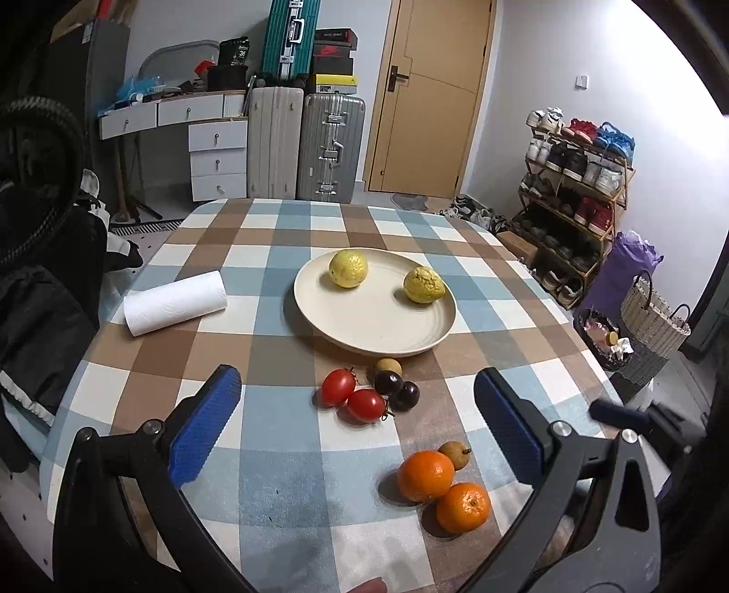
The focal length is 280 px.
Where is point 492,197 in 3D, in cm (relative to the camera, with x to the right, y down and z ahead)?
(113.8, -74.1, 208.3)

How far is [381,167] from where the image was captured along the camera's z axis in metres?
2.132

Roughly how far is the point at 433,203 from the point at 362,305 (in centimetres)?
212.0

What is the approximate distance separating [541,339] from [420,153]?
2.155m

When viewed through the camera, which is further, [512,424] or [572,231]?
[572,231]

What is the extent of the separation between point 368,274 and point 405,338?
12.1 cm

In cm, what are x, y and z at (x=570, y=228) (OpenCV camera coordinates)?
(127.4, -34.1, 129.3)

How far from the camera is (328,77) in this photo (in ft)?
4.274

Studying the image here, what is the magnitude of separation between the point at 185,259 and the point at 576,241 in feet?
5.789

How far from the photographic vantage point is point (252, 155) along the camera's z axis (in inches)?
54.41

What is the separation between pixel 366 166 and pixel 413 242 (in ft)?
5.910

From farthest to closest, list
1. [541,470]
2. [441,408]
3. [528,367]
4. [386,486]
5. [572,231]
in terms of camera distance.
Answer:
[572,231] → [528,367] → [441,408] → [386,486] → [541,470]

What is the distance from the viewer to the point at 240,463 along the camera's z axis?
17.4 cm

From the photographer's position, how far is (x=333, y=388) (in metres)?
0.222

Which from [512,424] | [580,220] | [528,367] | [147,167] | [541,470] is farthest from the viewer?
[147,167]

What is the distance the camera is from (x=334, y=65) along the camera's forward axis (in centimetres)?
127.4

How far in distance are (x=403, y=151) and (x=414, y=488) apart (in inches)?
91.37

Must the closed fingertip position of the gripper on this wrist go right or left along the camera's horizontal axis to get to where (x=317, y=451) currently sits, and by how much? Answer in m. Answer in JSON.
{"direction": "left", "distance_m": 0.031}

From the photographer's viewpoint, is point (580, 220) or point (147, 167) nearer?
point (580, 220)

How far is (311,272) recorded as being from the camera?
363mm

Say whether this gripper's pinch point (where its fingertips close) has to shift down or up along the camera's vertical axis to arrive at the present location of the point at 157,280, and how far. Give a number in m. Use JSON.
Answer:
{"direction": "up", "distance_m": 0.042}

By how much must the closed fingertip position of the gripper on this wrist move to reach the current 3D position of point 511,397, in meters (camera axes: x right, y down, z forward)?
(0.054, 0.004, -0.050)

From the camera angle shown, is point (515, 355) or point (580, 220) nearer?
point (515, 355)

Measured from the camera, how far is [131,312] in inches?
8.85

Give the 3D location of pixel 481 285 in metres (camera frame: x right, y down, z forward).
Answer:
(0.208, -0.001, 0.436)

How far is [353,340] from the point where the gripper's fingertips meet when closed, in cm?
17.0

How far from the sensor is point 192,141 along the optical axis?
1211 millimetres
